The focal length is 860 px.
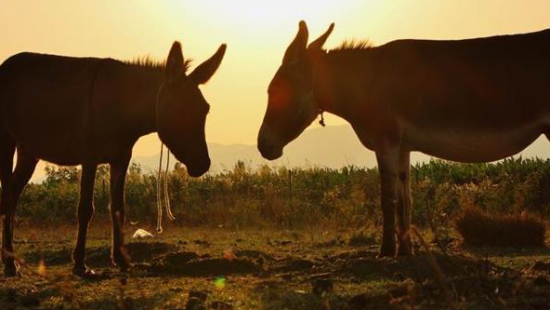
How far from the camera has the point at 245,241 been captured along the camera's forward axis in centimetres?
1494

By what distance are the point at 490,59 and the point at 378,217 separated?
9.71 meters

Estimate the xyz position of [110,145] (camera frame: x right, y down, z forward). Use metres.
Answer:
(-1.96, -0.11, 10.32)

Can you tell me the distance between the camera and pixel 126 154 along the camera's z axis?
10.6m

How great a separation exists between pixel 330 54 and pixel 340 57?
0.60 feet

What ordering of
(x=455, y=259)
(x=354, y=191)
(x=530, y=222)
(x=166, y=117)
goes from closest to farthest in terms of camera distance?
(x=455, y=259), (x=166, y=117), (x=530, y=222), (x=354, y=191)

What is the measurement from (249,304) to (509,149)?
4.03m

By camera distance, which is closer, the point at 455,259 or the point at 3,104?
the point at 455,259

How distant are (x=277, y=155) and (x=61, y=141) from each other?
268 cm

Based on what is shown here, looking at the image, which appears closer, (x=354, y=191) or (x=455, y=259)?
(x=455, y=259)

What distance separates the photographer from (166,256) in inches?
417

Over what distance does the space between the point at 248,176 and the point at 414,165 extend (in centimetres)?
605

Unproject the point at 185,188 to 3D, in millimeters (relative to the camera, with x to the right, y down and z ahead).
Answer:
(-2579, 962, 24969)

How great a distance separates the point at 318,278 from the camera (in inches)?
329

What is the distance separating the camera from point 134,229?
789 inches

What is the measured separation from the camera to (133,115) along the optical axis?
34.2 feet

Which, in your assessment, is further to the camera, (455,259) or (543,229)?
(543,229)

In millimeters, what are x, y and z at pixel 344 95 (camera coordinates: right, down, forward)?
(843, -724, 10493)

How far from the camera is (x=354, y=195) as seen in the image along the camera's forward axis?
19.9m

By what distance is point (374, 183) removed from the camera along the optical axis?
22443 mm

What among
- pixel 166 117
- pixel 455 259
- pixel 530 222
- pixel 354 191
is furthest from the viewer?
pixel 354 191

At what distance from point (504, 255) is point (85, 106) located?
5498 millimetres

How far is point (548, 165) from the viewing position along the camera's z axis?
2325 centimetres
